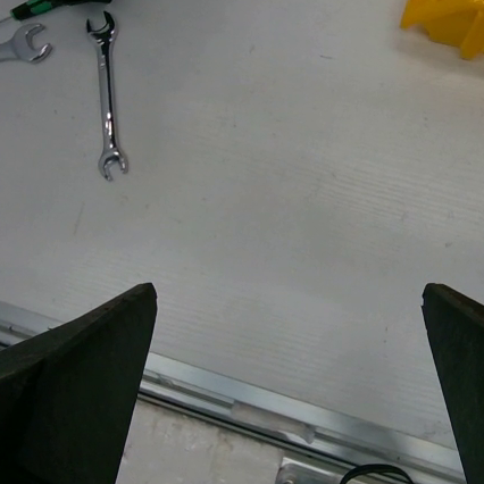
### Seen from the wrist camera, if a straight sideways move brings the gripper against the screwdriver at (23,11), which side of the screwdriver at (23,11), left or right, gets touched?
right

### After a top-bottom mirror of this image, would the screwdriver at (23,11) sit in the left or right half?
left

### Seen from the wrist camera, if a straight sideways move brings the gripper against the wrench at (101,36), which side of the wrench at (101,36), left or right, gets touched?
right

